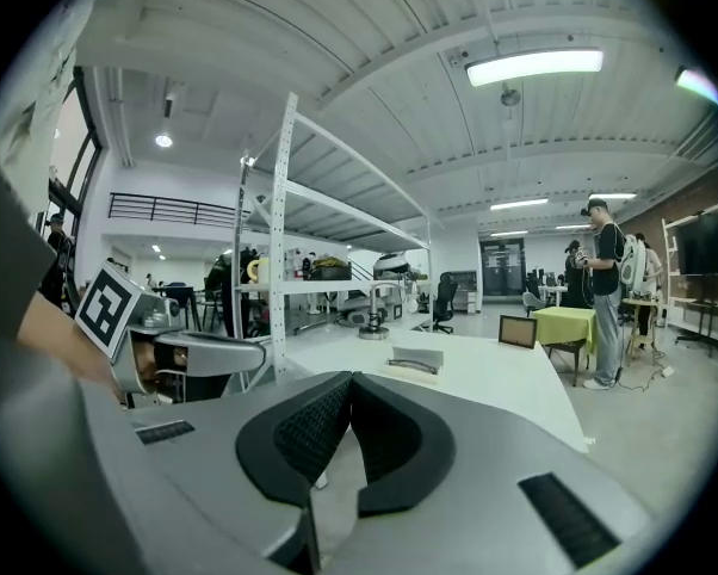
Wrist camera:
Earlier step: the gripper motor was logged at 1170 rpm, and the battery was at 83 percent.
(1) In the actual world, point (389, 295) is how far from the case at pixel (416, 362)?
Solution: 125.8 centimeters
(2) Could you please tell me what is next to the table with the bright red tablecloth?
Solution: The tablecloth is yellow-green, not red; a person stands by it.
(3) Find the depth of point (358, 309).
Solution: 143.5 centimeters
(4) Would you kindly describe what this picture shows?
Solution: A fisheye view from a gripper shows a white table, a metal shelving unit and several people in a bright, open workspace.
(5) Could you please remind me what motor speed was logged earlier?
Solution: The gripper motor was logged at 1170 rpm.
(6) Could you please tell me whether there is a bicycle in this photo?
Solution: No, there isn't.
